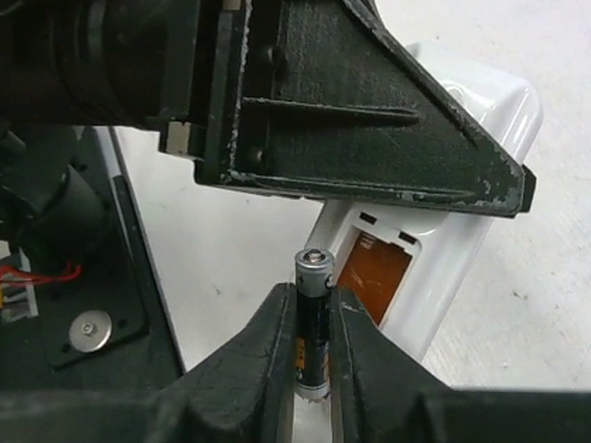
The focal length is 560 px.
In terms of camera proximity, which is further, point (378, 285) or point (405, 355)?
point (378, 285)

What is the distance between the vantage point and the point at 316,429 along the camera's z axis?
167mm

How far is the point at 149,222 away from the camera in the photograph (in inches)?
16.52

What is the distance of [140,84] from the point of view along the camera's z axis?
19.0cm

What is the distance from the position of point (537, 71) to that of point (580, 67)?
0.033 metres

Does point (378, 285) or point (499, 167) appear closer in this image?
point (499, 167)

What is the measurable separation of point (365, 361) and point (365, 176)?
7.2cm

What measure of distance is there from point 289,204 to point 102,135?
0.574ft

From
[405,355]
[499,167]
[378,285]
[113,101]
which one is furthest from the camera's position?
[113,101]

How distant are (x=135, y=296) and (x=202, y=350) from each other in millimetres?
61

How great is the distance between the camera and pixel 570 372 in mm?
318

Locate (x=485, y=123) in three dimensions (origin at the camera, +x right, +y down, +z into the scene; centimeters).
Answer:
(5.2, -2.7, 15.1)

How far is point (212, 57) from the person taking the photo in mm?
166

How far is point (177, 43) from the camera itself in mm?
162

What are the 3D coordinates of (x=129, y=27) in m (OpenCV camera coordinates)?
(-0.054, -0.063, 0.184)

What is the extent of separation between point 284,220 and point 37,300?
0.591 ft

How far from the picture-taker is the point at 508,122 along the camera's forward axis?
0.495 feet

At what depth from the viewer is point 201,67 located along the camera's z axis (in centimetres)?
16.3

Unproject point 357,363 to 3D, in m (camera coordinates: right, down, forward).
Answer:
(0.010, 0.024, 0.092)

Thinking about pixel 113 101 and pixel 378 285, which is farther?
pixel 113 101

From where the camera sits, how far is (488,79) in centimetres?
15.6

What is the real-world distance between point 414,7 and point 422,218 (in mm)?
379

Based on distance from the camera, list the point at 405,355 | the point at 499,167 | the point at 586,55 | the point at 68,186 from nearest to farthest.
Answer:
the point at 405,355 < the point at 499,167 < the point at 68,186 < the point at 586,55
